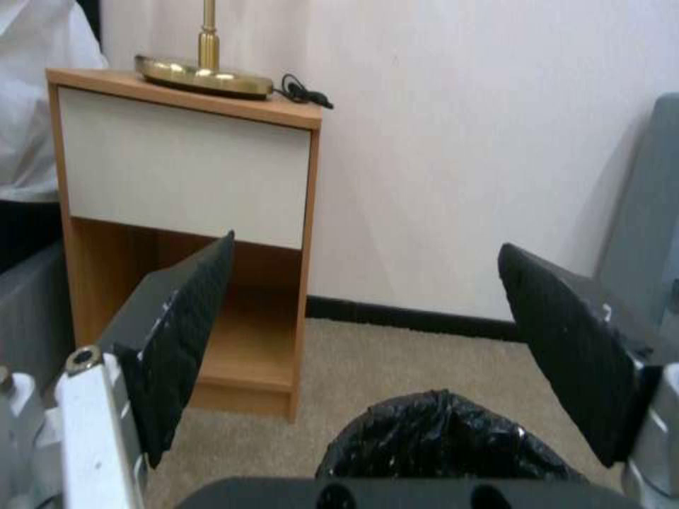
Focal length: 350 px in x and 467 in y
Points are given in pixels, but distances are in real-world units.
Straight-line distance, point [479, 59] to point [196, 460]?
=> 87.2 centimeters
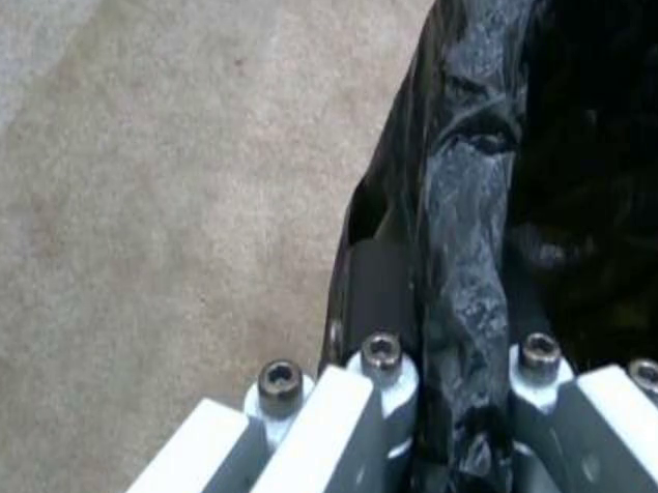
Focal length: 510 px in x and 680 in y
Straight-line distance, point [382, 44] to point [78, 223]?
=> 51.6 centimeters
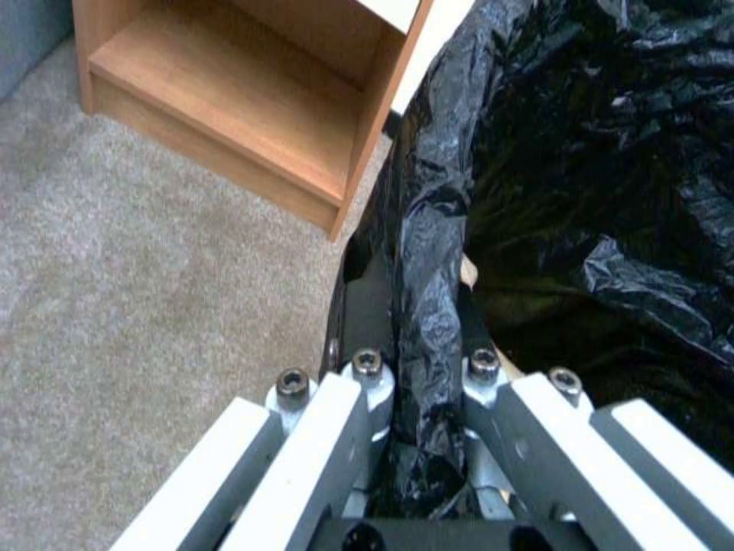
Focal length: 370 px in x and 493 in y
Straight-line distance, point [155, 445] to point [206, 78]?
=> 40.8 centimeters
